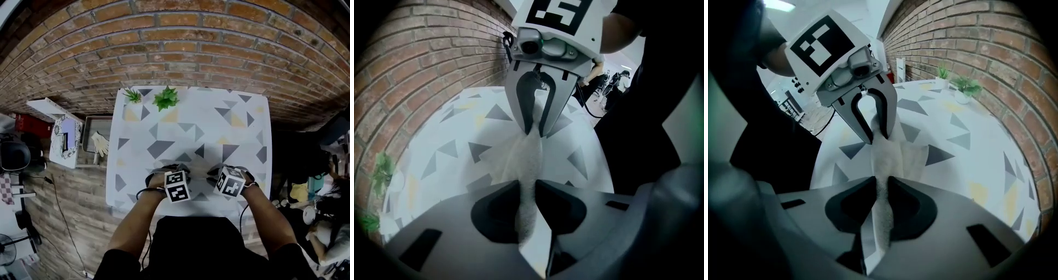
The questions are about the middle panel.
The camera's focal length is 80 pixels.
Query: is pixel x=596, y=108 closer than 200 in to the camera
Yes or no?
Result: Yes
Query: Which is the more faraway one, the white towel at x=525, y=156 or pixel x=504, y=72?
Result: Pixel x=504, y=72
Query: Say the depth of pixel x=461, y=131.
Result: About 7.0 in
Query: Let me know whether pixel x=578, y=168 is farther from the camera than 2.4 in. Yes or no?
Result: Yes
